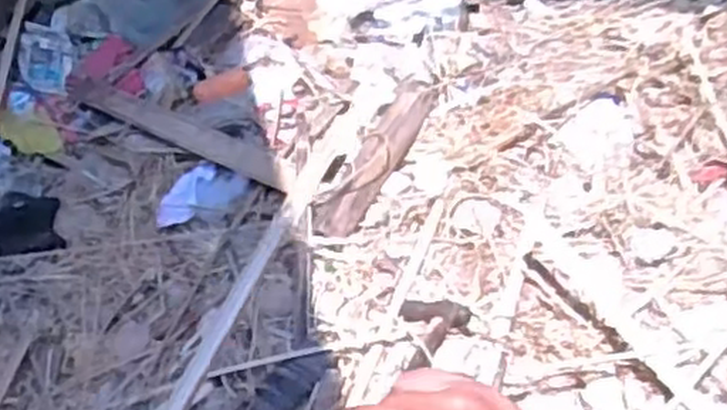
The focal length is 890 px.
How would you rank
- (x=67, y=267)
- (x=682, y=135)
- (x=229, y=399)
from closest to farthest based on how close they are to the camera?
(x=229, y=399), (x=67, y=267), (x=682, y=135)

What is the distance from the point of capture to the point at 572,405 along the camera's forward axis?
898 millimetres

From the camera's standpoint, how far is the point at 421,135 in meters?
1.206

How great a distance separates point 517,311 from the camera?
0.983 m

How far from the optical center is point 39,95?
1.246 meters

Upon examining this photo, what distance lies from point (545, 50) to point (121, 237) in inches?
26.49

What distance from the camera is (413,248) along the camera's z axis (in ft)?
3.450

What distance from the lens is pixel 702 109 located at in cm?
120.1

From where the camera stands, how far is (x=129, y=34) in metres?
1.326

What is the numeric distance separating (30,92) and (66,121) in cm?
8.8

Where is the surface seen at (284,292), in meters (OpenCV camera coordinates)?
(-0.088, 0.098, 0.987)

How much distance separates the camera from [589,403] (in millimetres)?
910

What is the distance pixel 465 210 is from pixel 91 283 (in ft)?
1.482

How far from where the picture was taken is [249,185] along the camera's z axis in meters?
1.114

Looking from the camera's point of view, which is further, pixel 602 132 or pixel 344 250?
pixel 602 132

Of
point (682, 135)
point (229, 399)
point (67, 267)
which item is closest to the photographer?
point (229, 399)

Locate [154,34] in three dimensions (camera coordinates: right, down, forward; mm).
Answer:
(-312, -253, 1325)

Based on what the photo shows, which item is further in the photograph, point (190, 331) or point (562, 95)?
point (562, 95)

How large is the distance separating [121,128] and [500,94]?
523 mm

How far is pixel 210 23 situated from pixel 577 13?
56.5 cm

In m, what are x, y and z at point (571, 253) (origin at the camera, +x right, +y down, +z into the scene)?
(0.240, 0.056, 1.038)

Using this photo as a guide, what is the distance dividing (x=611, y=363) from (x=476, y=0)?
72.7cm

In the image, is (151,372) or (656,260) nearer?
(151,372)
